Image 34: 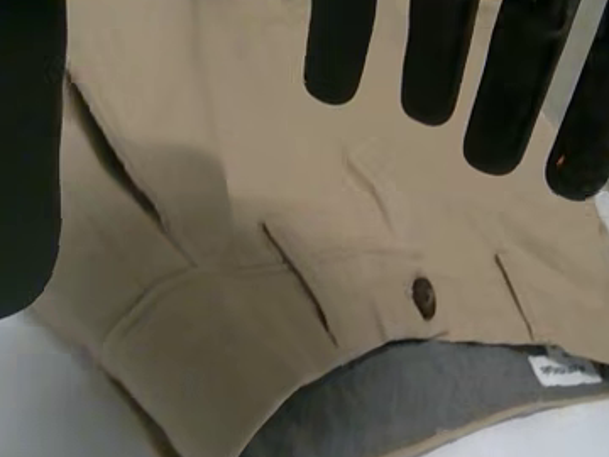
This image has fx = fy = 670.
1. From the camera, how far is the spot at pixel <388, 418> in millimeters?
Around 249 millimetres
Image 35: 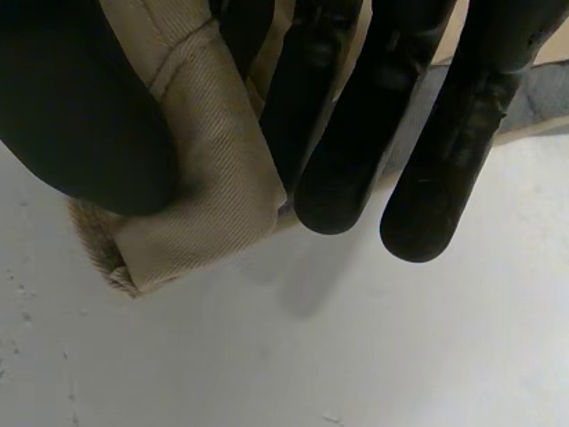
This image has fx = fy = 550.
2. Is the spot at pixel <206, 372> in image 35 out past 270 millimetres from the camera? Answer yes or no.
No
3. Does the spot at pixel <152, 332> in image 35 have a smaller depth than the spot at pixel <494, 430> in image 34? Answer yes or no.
Yes
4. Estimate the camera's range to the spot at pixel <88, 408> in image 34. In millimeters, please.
Around 180 millimetres
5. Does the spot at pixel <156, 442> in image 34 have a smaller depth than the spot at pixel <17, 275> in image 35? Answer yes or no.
No
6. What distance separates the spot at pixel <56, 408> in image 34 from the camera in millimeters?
Around 175 millimetres
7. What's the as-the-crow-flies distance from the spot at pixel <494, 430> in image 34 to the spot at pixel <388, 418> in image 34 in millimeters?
Around 66 millimetres
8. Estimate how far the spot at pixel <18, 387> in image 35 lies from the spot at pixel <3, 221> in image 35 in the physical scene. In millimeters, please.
Around 38 millimetres
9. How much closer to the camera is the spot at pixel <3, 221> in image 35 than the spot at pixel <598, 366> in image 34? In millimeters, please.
274 millimetres
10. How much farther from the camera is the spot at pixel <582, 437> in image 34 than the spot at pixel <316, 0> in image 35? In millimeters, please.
197 millimetres
